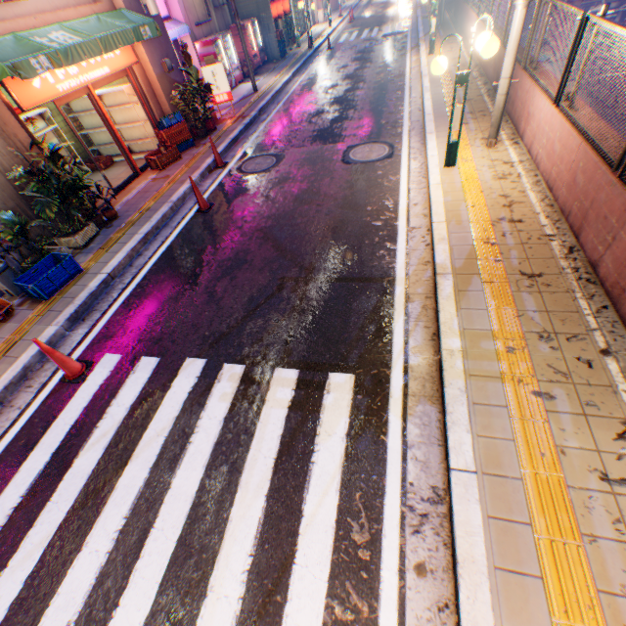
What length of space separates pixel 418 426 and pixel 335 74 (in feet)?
57.3

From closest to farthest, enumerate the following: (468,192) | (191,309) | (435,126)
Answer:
(191,309) → (468,192) → (435,126)

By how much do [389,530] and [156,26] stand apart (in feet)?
41.9

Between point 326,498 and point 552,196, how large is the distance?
19.7 ft

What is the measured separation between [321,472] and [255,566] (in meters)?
1.00

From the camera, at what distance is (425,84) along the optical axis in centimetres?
1099

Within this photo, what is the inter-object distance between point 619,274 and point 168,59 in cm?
1328

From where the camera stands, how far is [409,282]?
4.98m

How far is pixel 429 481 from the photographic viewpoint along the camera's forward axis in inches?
122

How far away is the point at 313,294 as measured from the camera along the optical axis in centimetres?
519

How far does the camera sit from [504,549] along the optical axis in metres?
2.52

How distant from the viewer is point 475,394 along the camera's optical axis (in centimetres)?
339

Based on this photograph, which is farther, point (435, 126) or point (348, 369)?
point (435, 126)

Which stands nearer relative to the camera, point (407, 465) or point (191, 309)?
point (407, 465)

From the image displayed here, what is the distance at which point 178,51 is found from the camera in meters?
14.2

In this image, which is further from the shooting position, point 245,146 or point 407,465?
point 245,146

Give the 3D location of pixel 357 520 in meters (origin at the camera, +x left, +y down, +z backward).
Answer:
(-0.43, 1.99, -3.00)

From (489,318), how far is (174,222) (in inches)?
284

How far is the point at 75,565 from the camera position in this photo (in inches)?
124

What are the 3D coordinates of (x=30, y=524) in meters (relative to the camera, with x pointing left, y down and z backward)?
(3.16, 2.37, -3.51)

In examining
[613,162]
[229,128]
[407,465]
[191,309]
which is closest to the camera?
[407,465]

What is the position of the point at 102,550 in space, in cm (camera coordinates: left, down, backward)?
(216, 244, -321)

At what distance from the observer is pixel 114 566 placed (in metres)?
3.10
